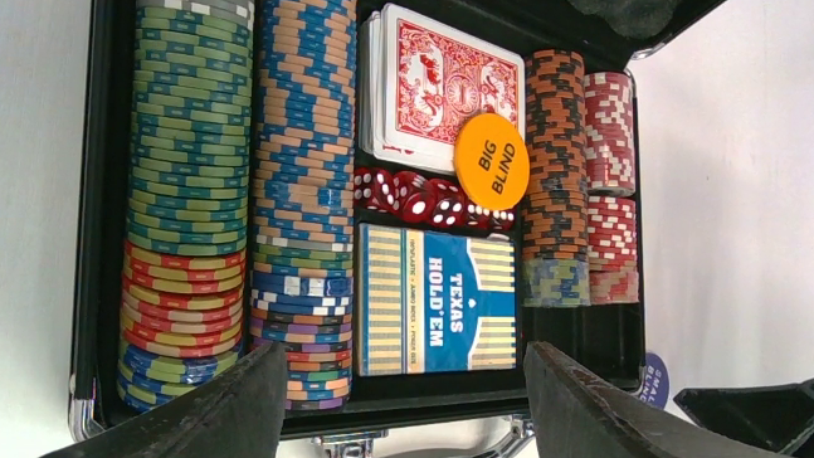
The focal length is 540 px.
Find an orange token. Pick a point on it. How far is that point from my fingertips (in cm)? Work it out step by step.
Where the fingertips would meet: pixel (406, 354), depth ≈ 14.9 cm
Orange token: pixel (492, 162), depth ≈ 27.0 cm
Ahead = object depth − fingertip depth = 27.0 − 14.9 = 12.1 cm
Right of the fingertips ≈ 4.2 cm
Down from the fingertips ≈ -8.1 cm
Distance = √(ahead² + right² + down²) = √(12.1² + 4.2² + (-8.1)²) = 15.2 cm
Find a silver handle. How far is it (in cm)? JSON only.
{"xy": [344, 448], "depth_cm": 21.9}
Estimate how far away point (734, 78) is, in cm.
49.8
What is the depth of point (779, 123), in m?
0.551
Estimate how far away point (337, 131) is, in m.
0.209
